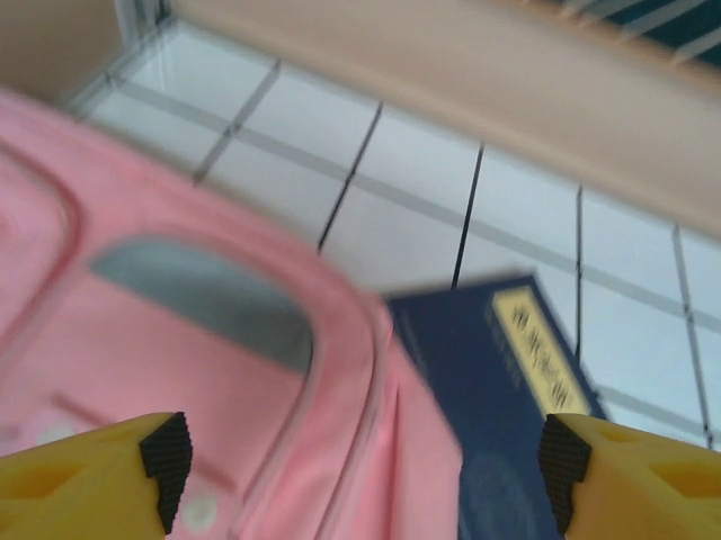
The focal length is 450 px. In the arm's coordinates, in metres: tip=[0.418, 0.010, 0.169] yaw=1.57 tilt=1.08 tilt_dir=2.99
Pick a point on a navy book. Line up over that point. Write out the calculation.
Navy book: at (507, 416)
Going straight down, the gripper lands at: (294, 499)
Gap right in the image ≈ 0.132 m
Gap up in the image ≈ 0.055 m
Image right, in the arm's axes = (cos(yaw), sin(yaw)) = (cos(1.57), sin(1.57)) = (0.001, 1.000)
Image up, in the arm's axes = (-sin(yaw), cos(yaw)) = (-1.000, 0.001)
Move = gap right × image right + gap up × image up = 0.132 × (0.001, 1.000) + 0.055 × (-1.000, 0.001) = (-0.055, 0.132) m
Goal = tip + move = (0.418, 0.010) + (-0.055, 0.132) = (0.363, 0.142) m
Length of the move = √((-0.055)² + 0.132²) = 0.143 m
Lined up before moving (within 0.02 m)? 0.143 ≥ 0.02, so no
